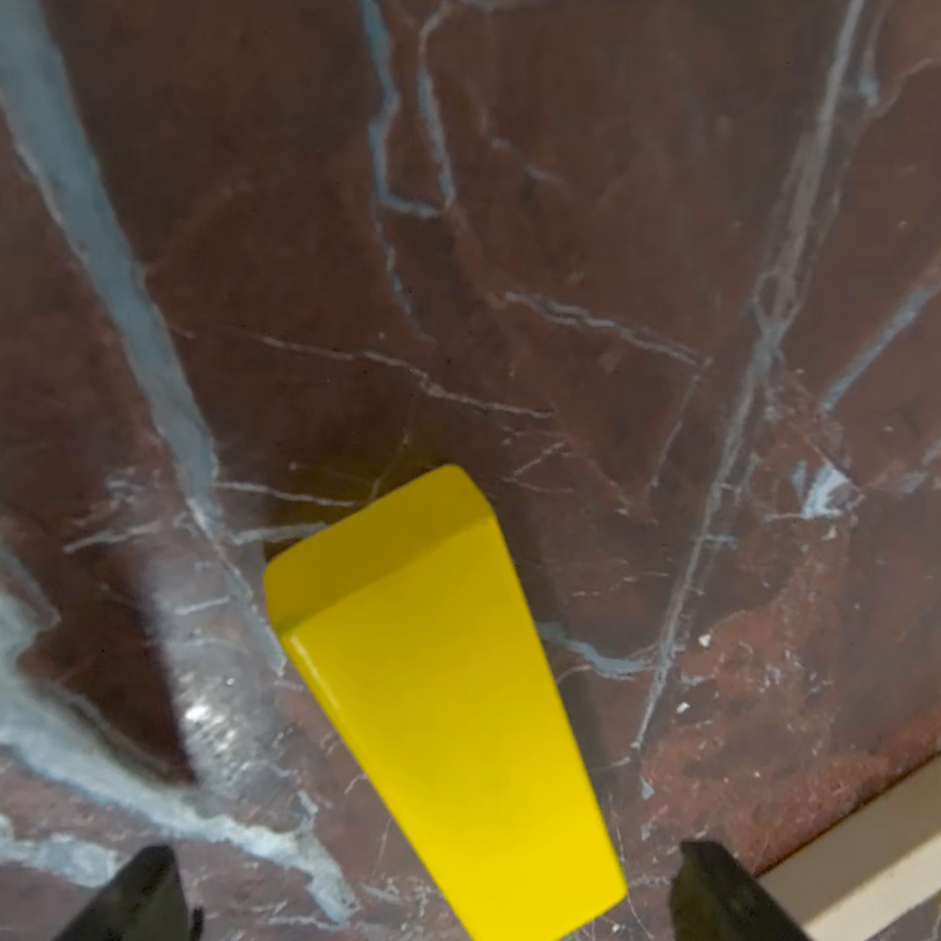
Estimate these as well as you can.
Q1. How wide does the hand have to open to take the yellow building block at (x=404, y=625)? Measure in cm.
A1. About 2.9cm, judging by the image.

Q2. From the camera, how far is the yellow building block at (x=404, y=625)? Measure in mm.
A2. Estimated at 85mm.

